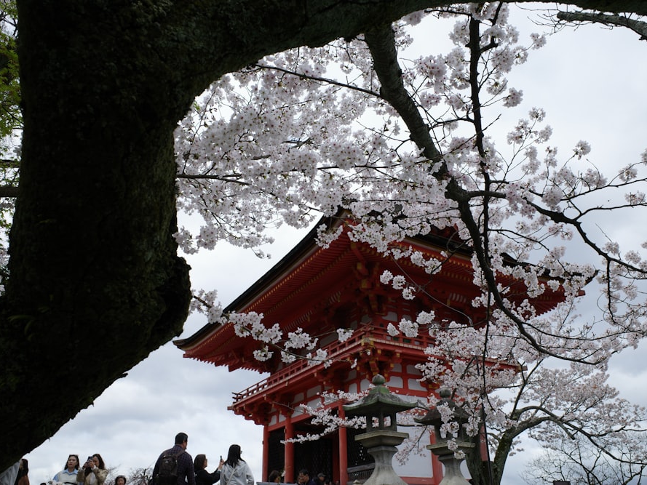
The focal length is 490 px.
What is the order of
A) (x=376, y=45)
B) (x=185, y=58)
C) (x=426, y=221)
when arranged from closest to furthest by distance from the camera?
(x=185, y=58) → (x=376, y=45) → (x=426, y=221)

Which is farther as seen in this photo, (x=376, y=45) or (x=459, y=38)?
(x=459, y=38)

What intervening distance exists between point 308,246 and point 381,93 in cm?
772

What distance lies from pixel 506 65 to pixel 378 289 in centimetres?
785

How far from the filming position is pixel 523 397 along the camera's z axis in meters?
10.9

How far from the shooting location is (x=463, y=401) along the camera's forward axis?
407 inches

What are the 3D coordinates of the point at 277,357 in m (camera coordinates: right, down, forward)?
(-1.50, 3.77, 16.08)

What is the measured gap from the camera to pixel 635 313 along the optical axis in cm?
790

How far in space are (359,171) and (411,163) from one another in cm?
94

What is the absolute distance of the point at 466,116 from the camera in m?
3.97

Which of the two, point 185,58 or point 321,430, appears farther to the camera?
point 321,430

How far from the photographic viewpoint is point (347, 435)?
12644 millimetres

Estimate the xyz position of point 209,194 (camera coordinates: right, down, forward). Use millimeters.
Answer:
(-1246, -525, 5373)

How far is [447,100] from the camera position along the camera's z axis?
4.68 m

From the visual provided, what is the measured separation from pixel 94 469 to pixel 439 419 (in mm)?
4897

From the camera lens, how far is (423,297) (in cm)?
1231

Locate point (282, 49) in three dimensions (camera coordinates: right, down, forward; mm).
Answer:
(-167, -780, 1980)

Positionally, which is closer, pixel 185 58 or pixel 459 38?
pixel 185 58

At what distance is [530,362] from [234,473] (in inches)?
276

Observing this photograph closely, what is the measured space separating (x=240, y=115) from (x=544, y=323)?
939 centimetres

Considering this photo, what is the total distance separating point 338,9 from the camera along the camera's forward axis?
1.96 metres

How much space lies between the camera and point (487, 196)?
4247 mm

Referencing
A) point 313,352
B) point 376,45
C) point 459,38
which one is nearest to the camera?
point 376,45
